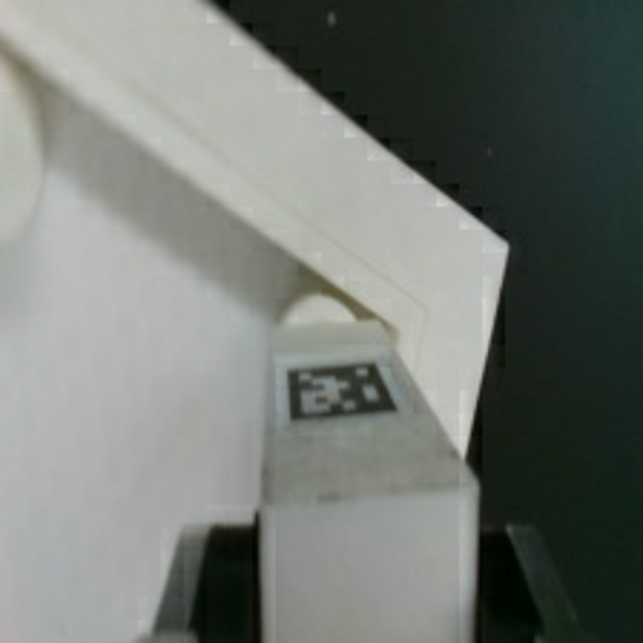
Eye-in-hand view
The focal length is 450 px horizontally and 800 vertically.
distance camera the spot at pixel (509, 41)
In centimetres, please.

Seen from the camera, the spot at pixel (509, 41) lies at a depth of 16.7cm.

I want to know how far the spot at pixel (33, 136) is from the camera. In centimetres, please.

Measured from the camera, the spot at pixel (33, 136) is 14.0cm away.

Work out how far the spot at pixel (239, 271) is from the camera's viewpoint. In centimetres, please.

Along the camera's viewing axis, the spot at pixel (239, 271) is 15.5cm out.

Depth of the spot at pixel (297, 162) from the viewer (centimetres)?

The spot at pixel (297, 162) sits 13.1cm from the camera.

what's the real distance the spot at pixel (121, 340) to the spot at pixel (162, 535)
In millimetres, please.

The spot at pixel (162, 535) lies at a distance from the spot at pixel (121, 340) of about 40mm.

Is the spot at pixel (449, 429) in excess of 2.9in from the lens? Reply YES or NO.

YES

